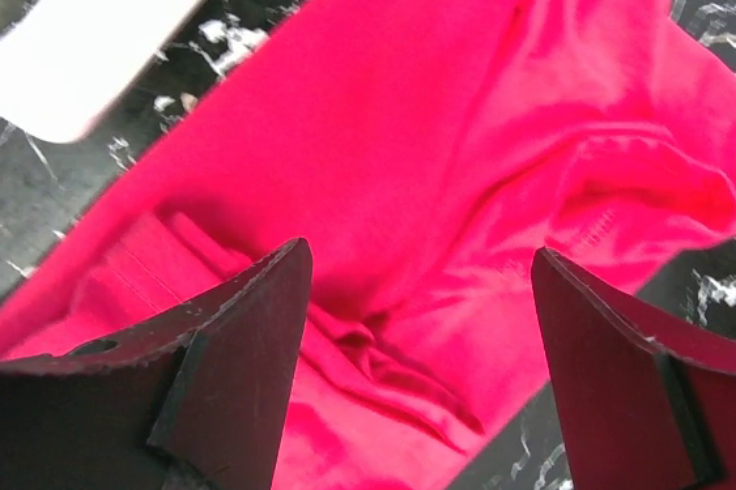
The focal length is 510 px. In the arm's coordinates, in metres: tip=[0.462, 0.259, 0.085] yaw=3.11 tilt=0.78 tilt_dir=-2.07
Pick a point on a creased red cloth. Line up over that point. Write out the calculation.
Creased red cloth: at (496, 137)
Spot straight below the gripper: (363, 220)
Error right in the picture ≈ 0.058 m
Error up in the picture ≈ 0.029 m
Picture right, in the arm's axes = (cos(yaw), sin(yaw)) = (cos(3.11), sin(3.11)) = (-1.000, 0.032)
Picture up, in the arm's axes = (-sin(yaw), cos(yaw)) = (-0.032, -1.000)
Move = error right × picture right + error up × picture up = 0.058 × (-1.000, 0.032) + 0.029 × (-0.032, -1.000) = (-0.059, -0.027) m
New position = tip + move = (0.462, 0.259) + (-0.059, -0.027) = (0.403, 0.232) m
Distance to move = √((-0.059)² + (-0.027)²) = 0.065 m
Already lined up (within 0.02 m)? 0.065 ≥ 0.02, so no
